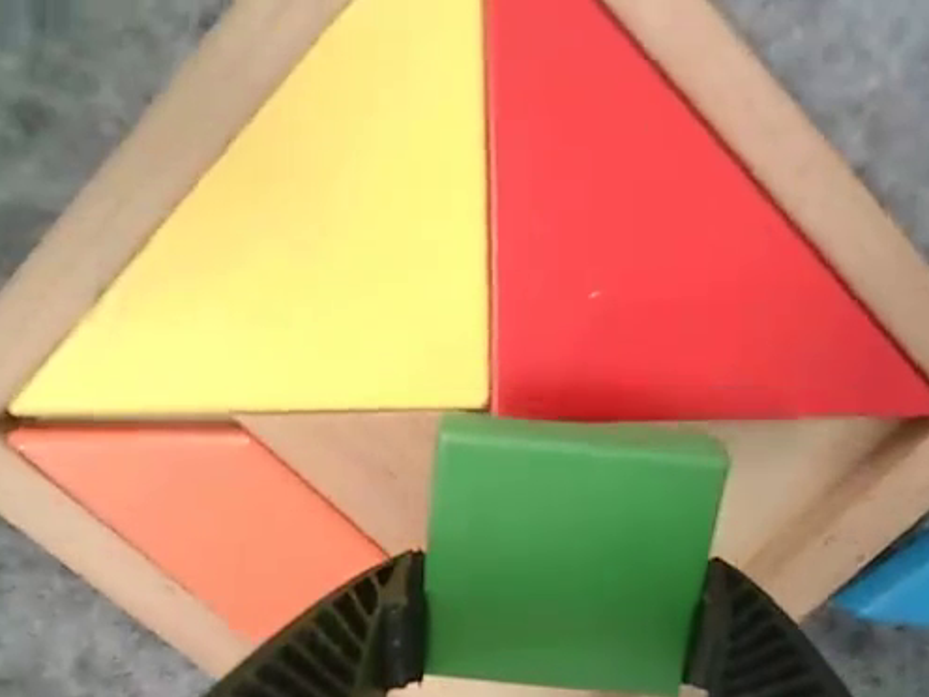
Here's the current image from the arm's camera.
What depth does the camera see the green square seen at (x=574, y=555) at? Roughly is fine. 11 cm or so.
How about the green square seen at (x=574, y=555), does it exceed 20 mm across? yes
